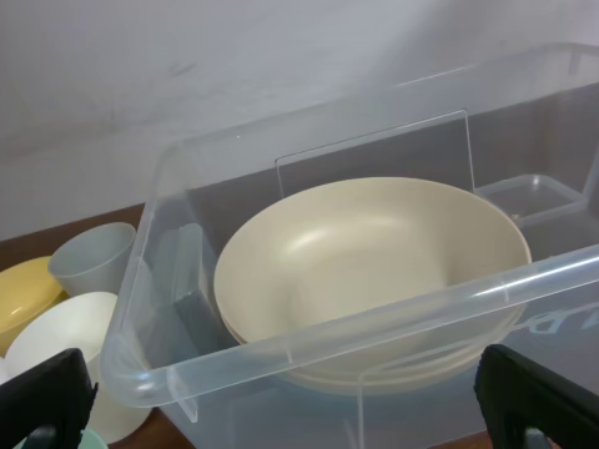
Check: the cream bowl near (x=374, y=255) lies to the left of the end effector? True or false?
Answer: false
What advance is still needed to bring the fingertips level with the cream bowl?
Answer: about 222 mm
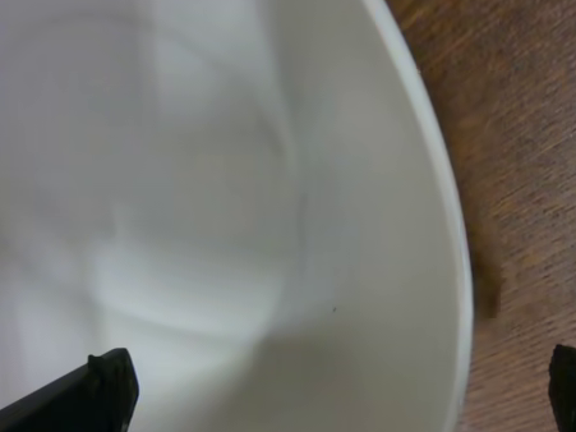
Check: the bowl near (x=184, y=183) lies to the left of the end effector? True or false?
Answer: true
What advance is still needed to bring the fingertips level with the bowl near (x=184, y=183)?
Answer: about 46 mm
